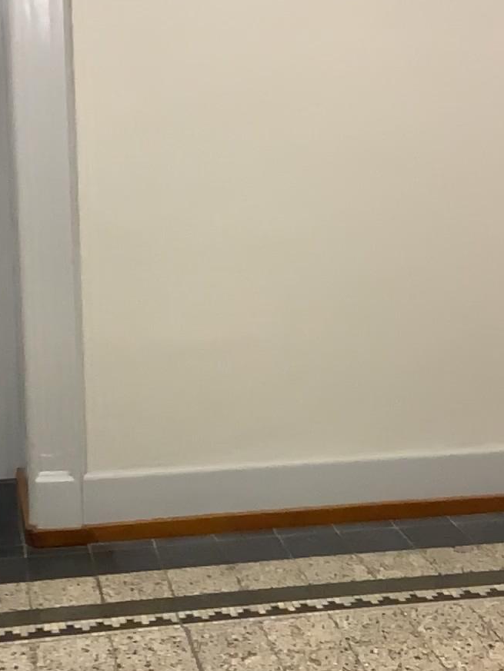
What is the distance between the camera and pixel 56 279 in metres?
3.76

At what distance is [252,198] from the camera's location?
3877 mm

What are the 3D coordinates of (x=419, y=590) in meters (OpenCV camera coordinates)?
(0.48, 0.73, 3.55)

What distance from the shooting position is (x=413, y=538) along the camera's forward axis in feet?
12.9

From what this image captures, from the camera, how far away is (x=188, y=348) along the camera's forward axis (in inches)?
155

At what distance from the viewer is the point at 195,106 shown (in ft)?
12.4

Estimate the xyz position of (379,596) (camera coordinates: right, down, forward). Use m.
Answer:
(0.36, 0.74, 3.51)

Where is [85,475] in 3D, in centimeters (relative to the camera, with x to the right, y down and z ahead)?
(-53, 45, 391)

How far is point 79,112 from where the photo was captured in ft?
12.1

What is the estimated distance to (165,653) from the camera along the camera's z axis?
3.16m

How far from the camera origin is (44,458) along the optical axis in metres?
3.88

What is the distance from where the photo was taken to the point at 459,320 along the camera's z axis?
13.5 feet
